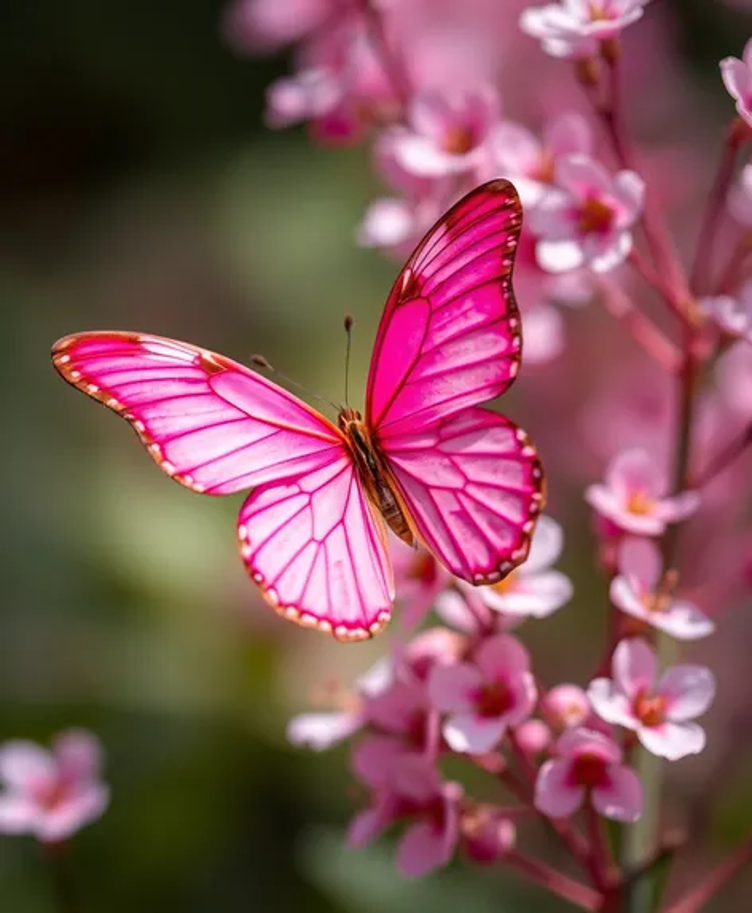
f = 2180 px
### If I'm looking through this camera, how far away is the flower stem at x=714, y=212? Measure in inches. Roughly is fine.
11 in

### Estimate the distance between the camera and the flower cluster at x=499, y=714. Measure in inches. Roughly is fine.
11 in

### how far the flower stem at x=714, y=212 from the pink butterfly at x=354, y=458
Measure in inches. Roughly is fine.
2 in

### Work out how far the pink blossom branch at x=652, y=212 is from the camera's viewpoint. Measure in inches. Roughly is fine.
12 in

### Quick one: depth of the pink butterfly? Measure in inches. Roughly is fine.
11 in

